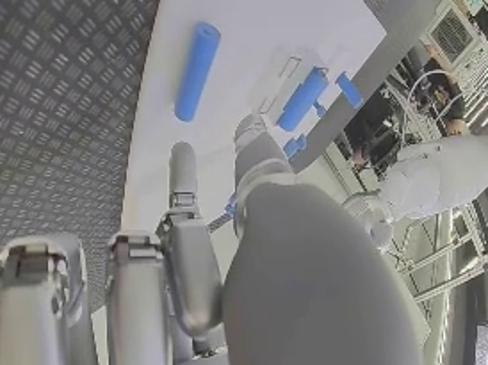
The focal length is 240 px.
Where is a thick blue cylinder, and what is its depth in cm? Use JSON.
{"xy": [203, 40], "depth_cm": 10.8}
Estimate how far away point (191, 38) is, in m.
0.12
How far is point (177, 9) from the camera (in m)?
0.10
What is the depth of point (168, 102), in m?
0.15
